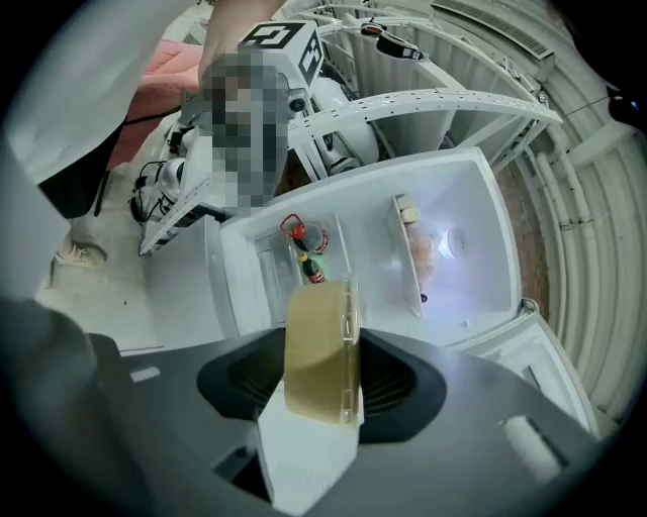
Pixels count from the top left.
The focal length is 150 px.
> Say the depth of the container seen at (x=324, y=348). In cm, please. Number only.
7.9
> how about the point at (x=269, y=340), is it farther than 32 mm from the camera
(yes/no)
yes
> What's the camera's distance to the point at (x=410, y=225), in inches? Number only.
17.8
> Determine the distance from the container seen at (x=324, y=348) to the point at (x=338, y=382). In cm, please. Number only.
2.1
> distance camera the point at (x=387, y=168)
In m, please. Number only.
0.320
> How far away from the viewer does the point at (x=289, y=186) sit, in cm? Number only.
104.9
